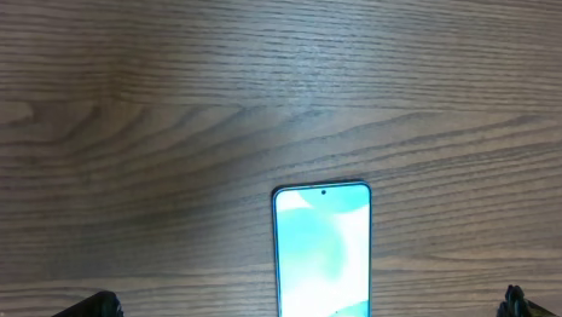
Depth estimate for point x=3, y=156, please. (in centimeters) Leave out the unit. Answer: 26.5
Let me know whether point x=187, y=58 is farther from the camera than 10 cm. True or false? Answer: True
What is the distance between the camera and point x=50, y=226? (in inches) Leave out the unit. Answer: 10.9
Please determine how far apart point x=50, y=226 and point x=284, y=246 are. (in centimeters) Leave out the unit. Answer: 16.0
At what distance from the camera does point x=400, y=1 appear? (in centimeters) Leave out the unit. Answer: 27.9
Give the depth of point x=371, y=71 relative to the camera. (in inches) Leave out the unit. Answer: 11.2
